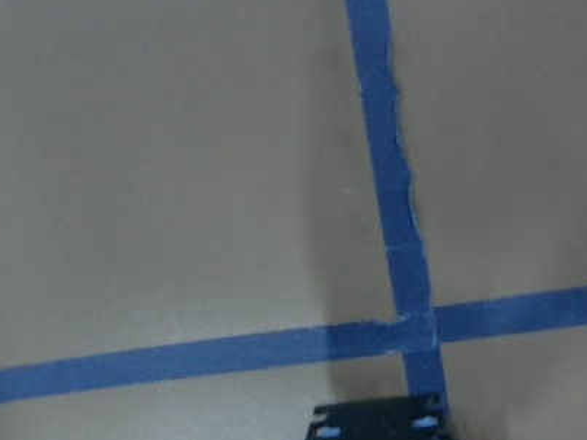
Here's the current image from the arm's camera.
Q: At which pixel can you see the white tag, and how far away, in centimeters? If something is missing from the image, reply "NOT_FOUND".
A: NOT_FOUND
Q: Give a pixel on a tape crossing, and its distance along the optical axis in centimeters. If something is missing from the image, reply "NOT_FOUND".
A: (x=411, y=328), 17.2 centimeters
